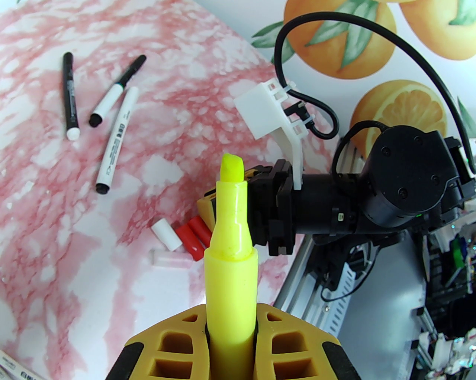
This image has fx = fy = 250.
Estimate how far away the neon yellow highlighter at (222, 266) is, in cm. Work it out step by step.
Real size ~ 1.5 cm
Endpoints: (204, 266), (257, 266)
Size in the image = 257 - 204 = 53 px
Distance from the camera = focal length * real size / size in the image = 250 * 1.5 / 53 = 7.1 cm
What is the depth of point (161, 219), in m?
0.235
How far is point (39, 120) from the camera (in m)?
0.204
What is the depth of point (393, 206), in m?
0.121
